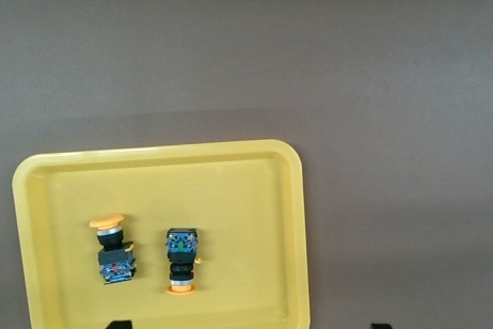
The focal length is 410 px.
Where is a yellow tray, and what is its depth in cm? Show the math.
Pixel: (234, 190)
Edges: (23, 263), (305, 245)
Size in the image = sqrt((305 - 23)^2 + (263 - 245)^2) = 283 px
Physical size ≈ 33.1 cm
Distance = focal length * physical size / size in the image = 410 * 33.1 / 283 = 48.0 cm
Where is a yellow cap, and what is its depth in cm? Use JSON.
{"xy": [106, 222], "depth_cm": 47.4}
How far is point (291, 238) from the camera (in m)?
0.516
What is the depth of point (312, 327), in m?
0.548
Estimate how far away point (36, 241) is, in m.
0.479
